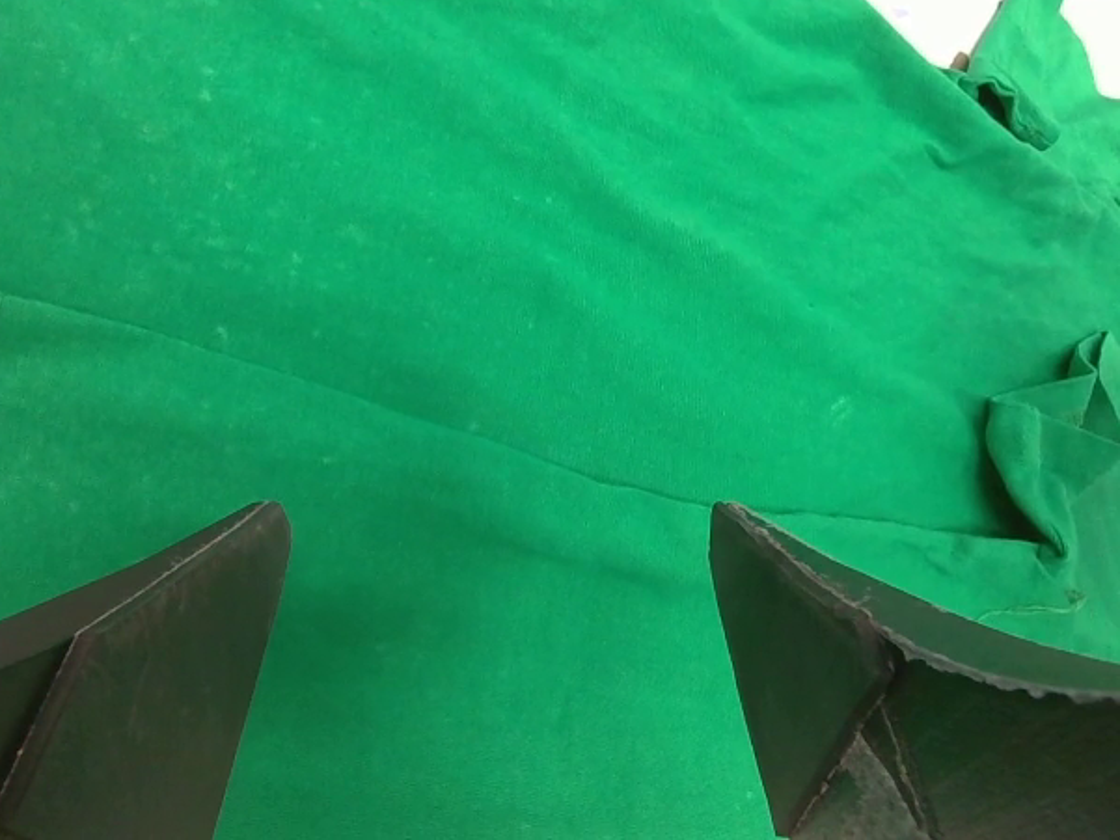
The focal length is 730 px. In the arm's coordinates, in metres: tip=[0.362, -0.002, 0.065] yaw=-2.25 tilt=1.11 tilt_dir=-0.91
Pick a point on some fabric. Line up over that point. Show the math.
Fabric: at (500, 257)
Going straight down, the gripper lands at: (419, 528)
Offset right in the picture ≈ 0.021 m
Offset up in the picture ≈ 0.081 m
Picture right, in the arm's axes = (cos(yaw), sin(yaw)) = (cos(-2.25), sin(-2.25)) = (-0.628, -0.778)
Picture up, in the arm's axes = (-sin(yaw), cos(yaw)) = (0.778, -0.628)
Move = offset right × picture right + offset up × picture up = 0.021 × (-0.628, -0.778) + 0.081 × (0.778, -0.628) = (0.050, -0.067) m
New position = tip + move = (0.362, -0.002) + (0.050, -0.067) = (0.412, -0.069) m
Length of the move = √(0.050² + (-0.067)²) = 0.084 m
Lined up before moving (within 0.02 m)? 0.084 ≥ 0.02, so no
